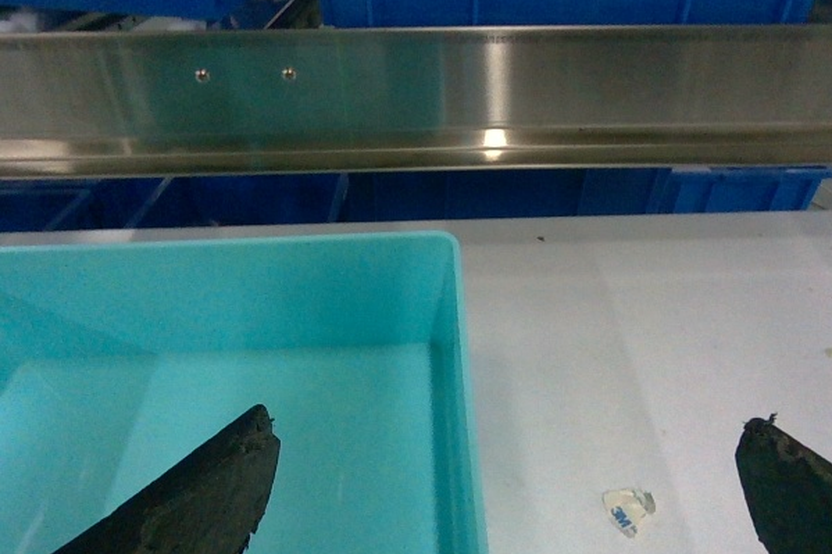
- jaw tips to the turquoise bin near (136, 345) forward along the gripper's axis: 9.1in
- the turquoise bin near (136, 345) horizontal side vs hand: left
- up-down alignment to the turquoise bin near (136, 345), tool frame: down 5.8in
